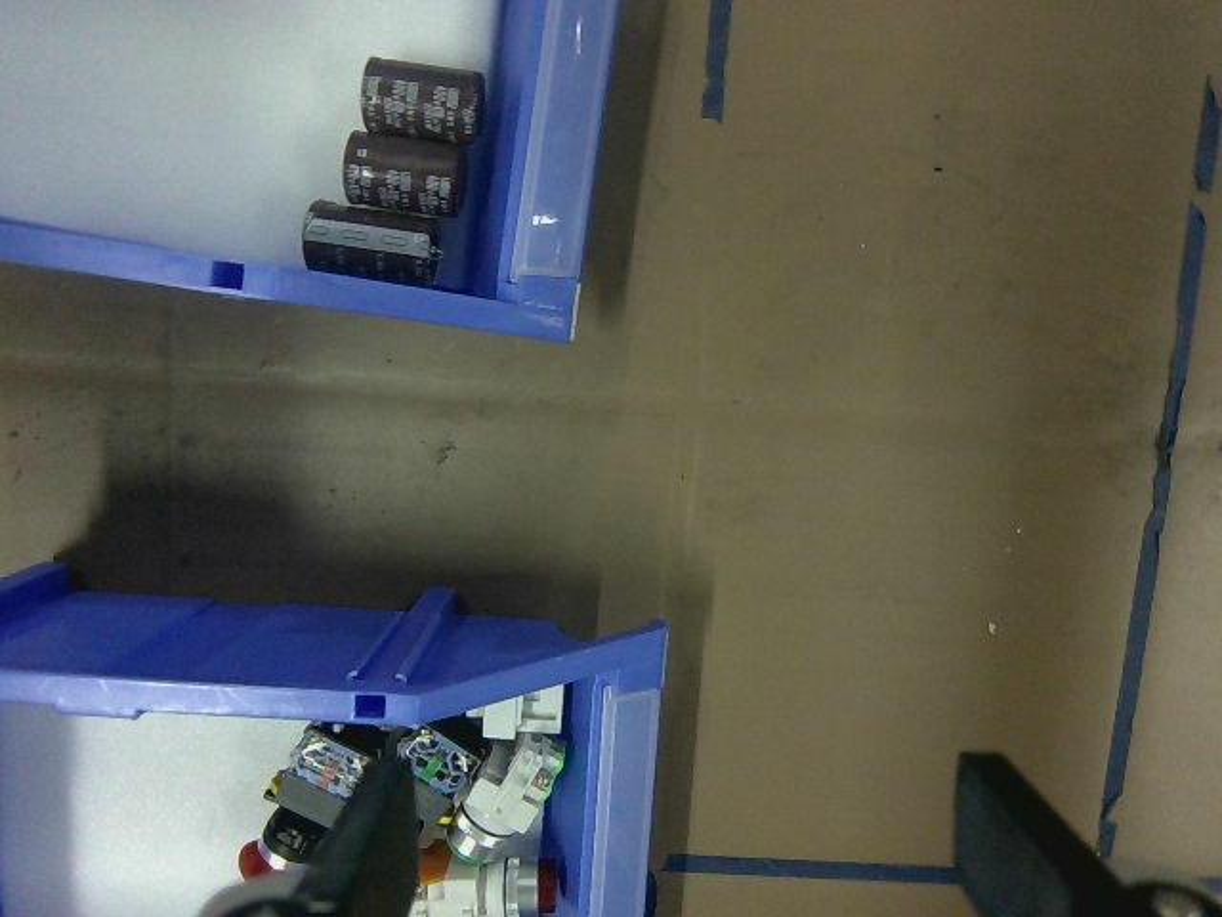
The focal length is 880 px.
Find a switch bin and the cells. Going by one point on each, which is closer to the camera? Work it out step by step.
Switch bin: at (382, 669), depth ≈ 33.3 cm
Cells: at (394, 172), depth ≈ 36.8 cm
Depths: 33.3 < 36.8
Closer: switch bin
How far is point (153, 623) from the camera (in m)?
0.38
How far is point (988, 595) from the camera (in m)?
0.44
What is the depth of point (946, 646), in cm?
44.3
